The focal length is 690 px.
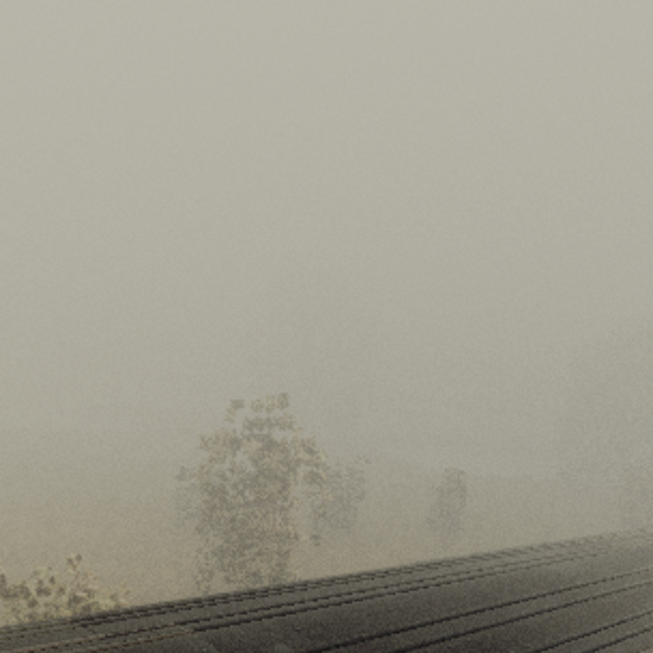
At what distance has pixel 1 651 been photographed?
5787 millimetres

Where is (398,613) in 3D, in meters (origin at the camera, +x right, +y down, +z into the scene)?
(0.82, 3.22, 7.70)

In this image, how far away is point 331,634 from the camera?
689cm

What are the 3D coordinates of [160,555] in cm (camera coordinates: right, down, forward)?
(-611, 852, 2579)

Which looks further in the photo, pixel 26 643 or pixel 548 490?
pixel 548 490

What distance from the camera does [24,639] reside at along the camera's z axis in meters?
6.29

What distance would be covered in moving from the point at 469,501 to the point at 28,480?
26.5 metres

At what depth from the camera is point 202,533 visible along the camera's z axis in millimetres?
21741

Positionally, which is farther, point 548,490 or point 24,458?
point 548,490

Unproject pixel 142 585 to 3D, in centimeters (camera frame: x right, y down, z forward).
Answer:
(-606, 865, 2318)

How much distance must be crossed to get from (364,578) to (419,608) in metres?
1.42

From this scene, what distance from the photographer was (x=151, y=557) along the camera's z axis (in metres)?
25.6

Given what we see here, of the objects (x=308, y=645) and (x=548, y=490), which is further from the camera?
(x=548, y=490)

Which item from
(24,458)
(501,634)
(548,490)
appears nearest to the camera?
(501,634)

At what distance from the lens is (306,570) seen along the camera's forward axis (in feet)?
85.4

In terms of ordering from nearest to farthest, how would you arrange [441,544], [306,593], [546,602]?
[306,593] → [546,602] → [441,544]

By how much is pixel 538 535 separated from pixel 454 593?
103 ft

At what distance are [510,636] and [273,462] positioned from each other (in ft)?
43.3
